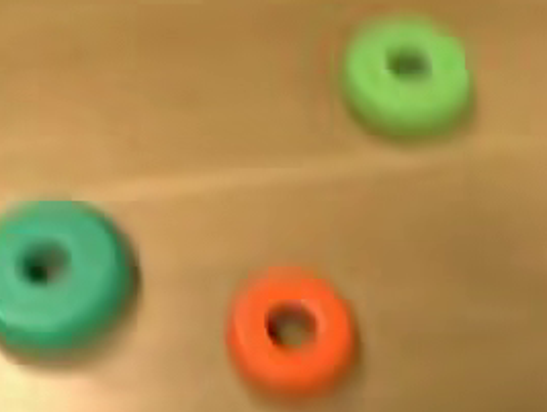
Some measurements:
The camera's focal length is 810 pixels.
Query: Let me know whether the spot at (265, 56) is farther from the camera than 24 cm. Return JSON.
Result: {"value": true}
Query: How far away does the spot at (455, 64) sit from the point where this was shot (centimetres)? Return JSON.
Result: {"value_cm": 33}
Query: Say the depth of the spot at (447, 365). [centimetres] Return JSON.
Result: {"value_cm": 28}
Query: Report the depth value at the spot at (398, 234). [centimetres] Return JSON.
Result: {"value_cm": 31}
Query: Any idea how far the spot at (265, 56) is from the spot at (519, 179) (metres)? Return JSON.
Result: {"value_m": 0.12}
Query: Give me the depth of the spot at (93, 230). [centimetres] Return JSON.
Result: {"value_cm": 28}
